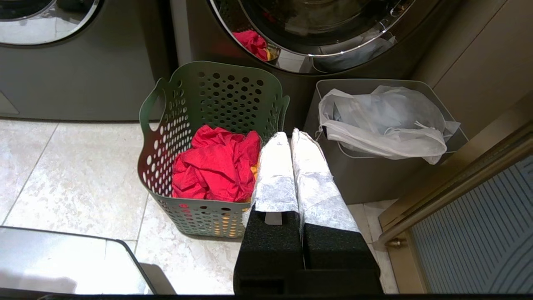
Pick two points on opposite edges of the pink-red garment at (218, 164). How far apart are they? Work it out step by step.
Real size: about 19.2 cm
Edges: (175, 159), (250, 168)
Size in pixels = sqrt((250 - 175)^2 + (168 - 159)^2) = 76 px
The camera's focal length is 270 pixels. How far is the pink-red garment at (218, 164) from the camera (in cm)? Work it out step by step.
Distance from the camera = focal length * real size / size in pixels = 270 * 19.2 / 76 = 68.2 cm
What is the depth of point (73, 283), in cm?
42.5
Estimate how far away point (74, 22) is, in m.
0.617
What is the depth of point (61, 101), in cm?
80.0
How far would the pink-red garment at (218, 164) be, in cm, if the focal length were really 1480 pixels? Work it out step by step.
Distance from the camera = focal length * real size / size in pixels = 1480 * 19.2 / 76 = 373.9 cm
